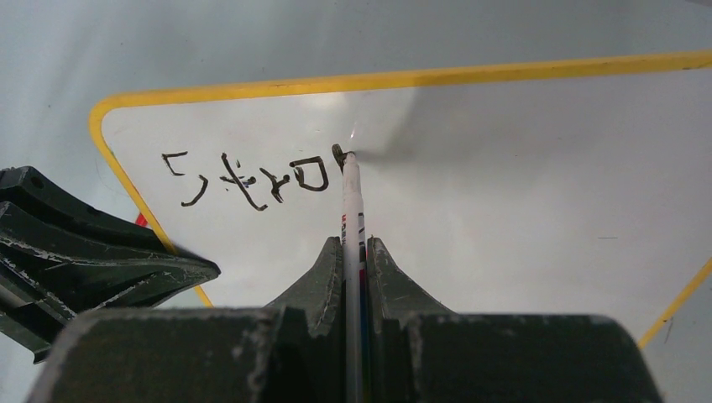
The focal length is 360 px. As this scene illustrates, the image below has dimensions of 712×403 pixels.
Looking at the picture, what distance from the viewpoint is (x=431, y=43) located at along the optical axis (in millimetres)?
386

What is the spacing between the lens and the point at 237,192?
0.202 meters

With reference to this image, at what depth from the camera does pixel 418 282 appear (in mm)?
245

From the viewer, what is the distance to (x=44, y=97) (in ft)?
1.443

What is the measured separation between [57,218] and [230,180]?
107mm

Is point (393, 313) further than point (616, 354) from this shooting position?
Yes

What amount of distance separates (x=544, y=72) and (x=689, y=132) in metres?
0.075

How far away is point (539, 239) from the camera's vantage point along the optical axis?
21.1 centimetres

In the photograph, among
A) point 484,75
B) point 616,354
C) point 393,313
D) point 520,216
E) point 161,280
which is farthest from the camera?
point 161,280

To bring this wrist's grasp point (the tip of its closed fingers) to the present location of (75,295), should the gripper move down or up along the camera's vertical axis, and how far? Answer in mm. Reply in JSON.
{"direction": "down", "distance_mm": 37}

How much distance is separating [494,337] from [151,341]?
3.2cm

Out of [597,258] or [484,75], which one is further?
[597,258]

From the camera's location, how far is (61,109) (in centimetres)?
43.5

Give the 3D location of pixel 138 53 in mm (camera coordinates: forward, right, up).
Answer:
(430, -265, 181)

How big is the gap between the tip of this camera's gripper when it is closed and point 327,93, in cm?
6.8

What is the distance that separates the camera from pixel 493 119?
165 millimetres

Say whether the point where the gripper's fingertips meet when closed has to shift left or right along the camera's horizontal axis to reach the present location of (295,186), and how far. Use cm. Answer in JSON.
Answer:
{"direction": "left", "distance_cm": 3.4}

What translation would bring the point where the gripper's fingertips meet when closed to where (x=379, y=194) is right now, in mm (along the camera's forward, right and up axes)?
(48, 11, 22)

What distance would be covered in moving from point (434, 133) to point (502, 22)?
288mm

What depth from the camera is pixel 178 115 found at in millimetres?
170

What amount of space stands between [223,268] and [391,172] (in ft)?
0.476

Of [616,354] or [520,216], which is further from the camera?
[520,216]

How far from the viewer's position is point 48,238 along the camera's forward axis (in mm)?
191

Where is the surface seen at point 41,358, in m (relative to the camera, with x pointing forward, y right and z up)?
(0.207, -0.184, -0.090)

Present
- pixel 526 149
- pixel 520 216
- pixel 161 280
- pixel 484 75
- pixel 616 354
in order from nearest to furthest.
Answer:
pixel 616 354 < pixel 484 75 < pixel 526 149 < pixel 520 216 < pixel 161 280

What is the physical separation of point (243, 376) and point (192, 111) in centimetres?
16.4

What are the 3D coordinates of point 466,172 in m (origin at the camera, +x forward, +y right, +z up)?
(0.185, 0.055, 0.016)
